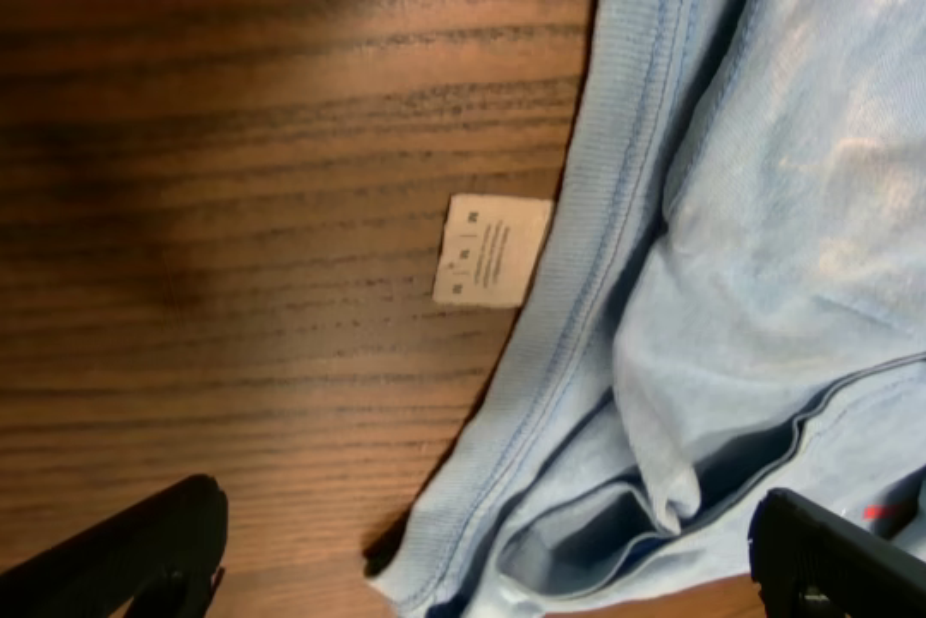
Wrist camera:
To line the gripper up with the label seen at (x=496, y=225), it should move 0.2 cm right and 3.5 cm up.
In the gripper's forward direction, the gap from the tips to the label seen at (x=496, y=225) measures 4.8 cm.
